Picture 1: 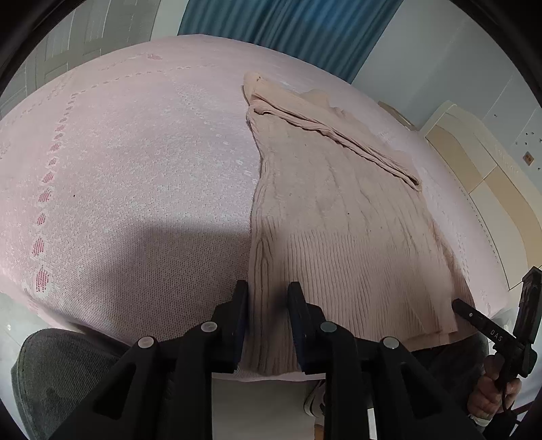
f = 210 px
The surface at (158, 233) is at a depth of 120 mm.
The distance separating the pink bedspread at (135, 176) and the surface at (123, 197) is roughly 22 mm.
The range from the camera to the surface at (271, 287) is 124 mm.
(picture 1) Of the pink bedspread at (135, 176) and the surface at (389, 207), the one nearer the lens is the pink bedspread at (135, 176).
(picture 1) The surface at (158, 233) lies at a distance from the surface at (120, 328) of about 64 mm.
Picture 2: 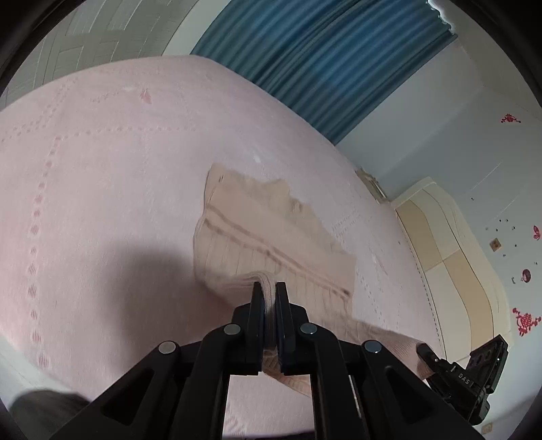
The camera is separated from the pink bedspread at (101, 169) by 231 mm.
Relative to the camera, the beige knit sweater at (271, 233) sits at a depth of 378 mm.
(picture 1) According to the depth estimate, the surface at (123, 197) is 123 mm from the camera.
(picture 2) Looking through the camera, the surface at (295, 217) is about 464 mm away.
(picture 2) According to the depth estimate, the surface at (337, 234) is 601 mm from the camera.
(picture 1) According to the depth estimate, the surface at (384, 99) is 1686 mm from the camera.
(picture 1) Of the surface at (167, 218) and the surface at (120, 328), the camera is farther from the surface at (167, 218).
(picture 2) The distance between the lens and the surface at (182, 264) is 251 mm.
